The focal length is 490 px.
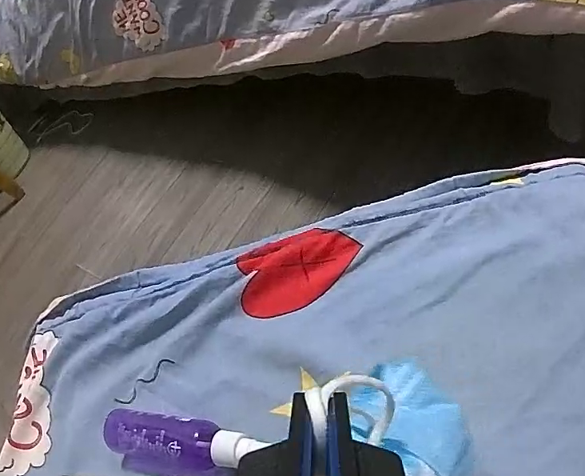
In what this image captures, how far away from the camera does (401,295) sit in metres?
0.30

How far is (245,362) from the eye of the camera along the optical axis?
325mm

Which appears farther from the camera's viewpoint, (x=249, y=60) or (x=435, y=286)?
(x=249, y=60)

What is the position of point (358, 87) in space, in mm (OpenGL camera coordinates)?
(118, 278, -872)

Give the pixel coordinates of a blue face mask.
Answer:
(418, 422)

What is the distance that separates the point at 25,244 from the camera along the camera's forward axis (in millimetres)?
1101

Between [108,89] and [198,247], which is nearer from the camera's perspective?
[198,247]

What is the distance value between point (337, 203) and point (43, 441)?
510 millimetres

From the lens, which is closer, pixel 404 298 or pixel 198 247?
pixel 404 298

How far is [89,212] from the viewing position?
1035 mm

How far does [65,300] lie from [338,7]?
41.6 centimetres

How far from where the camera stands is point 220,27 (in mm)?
669

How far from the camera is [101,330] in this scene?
0.39m

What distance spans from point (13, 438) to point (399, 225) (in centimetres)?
37.3

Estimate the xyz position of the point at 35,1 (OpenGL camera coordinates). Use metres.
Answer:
(-0.648, 0.613, -1.018)

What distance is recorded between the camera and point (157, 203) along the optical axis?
36.43 inches

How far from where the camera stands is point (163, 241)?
84.3 cm

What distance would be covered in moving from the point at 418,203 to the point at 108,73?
2.847 ft
